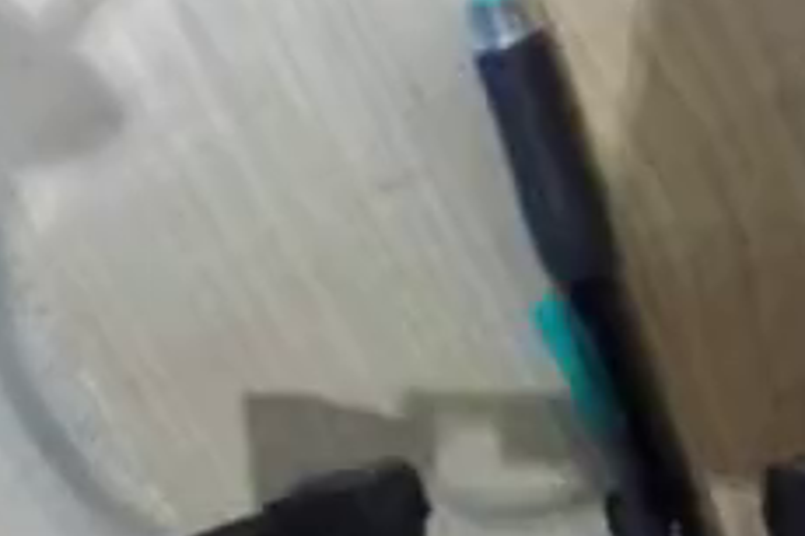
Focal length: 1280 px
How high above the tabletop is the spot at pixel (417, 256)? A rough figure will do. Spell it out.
Zero centimetres
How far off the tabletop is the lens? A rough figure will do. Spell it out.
Eighteen centimetres
